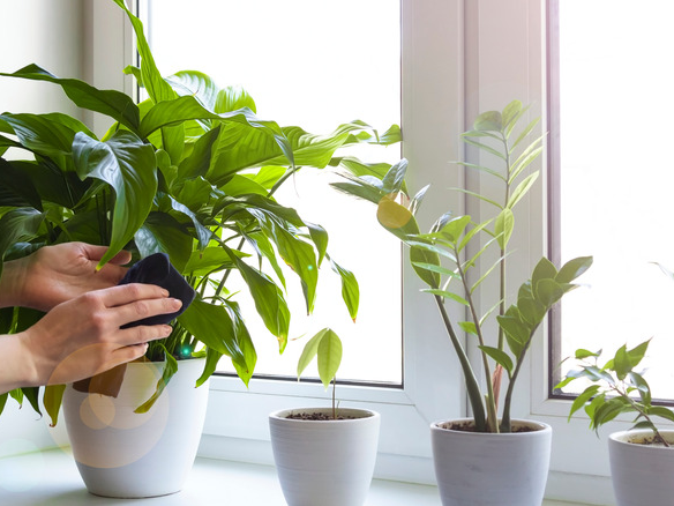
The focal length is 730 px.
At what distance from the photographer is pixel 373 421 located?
102 centimetres

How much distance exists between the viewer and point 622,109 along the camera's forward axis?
1.14 m

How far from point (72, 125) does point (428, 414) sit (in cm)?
70

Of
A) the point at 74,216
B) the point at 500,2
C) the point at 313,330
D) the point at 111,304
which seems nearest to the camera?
the point at 111,304

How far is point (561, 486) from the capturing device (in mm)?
1111

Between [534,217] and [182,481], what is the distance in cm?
69

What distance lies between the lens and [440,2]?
1.20 m

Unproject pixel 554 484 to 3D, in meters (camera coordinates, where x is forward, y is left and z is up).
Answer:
(1.12, -0.33, -0.35)

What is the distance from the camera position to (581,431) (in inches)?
42.7

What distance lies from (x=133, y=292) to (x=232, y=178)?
1.02ft

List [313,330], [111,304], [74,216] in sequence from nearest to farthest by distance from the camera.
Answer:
[111,304] < [74,216] < [313,330]

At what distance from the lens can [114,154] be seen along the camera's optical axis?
792 mm

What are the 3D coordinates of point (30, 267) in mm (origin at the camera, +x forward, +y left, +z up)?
(924, 392, -18)

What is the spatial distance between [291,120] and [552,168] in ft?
1.68

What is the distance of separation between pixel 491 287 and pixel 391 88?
409mm

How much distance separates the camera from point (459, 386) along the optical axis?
1171 mm

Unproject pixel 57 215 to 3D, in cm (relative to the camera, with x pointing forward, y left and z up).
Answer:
(104, 40, 5)

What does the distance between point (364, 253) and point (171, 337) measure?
1.31 ft

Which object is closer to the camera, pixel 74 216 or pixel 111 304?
pixel 111 304

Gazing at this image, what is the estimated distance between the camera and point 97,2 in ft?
5.32

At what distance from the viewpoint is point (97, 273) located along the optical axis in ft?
3.16

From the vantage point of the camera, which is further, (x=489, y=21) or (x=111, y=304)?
(x=489, y=21)

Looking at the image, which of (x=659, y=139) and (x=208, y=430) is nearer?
(x=659, y=139)
